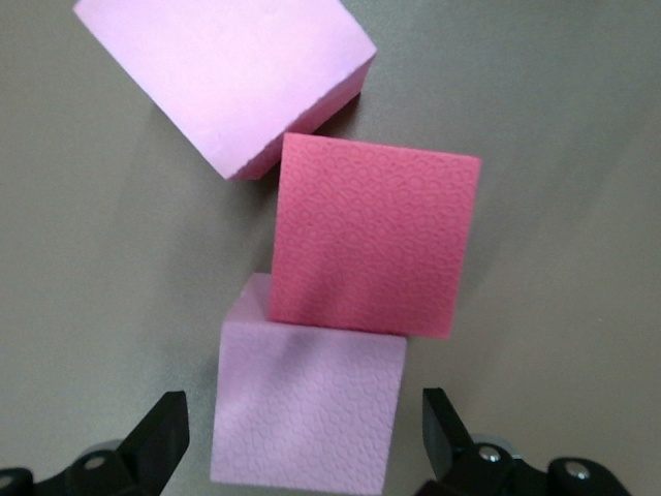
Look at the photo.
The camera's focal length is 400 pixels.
Prompt: Are my finger tips less than 2 centimeters off from the pale pink block at pixel (306, 400)?
1. No
2. Yes
Response: 1

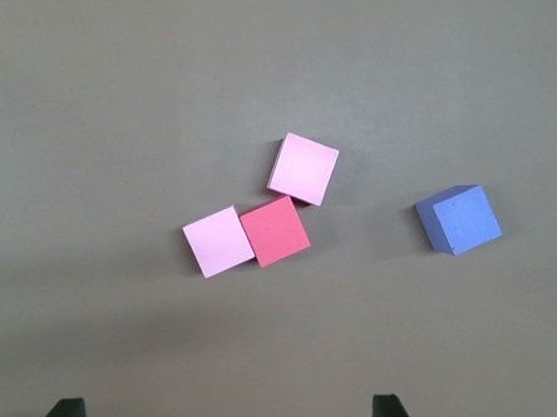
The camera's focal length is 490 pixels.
Prompt: Are my finger tips less than 90 centimeters off from the purple block at pixel (457, 217)?
1. Yes
2. No
Response: 1

